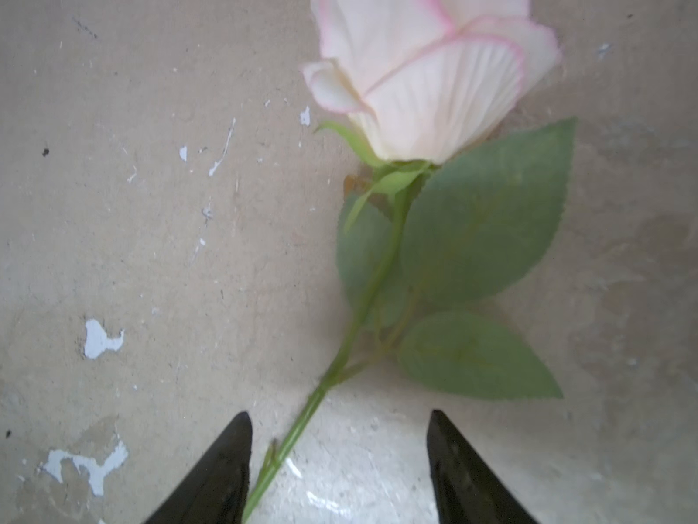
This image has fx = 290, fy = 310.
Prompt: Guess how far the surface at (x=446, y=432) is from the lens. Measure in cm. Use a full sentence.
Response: Along the camera's viewing axis, the surface at (x=446, y=432) is 8.3 cm out.

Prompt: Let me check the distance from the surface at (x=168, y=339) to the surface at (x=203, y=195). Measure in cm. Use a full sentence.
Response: distance from the surface at (x=168, y=339) to the surface at (x=203, y=195) is roughly 7.3 cm

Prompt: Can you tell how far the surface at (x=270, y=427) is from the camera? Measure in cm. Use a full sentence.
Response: The surface at (x=270, y=427) sits 13.6 cm from the camera.

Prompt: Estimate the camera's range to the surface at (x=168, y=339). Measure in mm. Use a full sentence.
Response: From where the picture was taken, the surface at (x=168, y=339) is about 152 mm away.

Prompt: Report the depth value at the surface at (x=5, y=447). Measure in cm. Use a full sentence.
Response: From where the picture was taken, the surface at (x=5, y=447) is about 17.4 cm away.

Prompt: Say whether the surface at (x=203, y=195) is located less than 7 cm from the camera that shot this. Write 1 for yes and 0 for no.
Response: 0

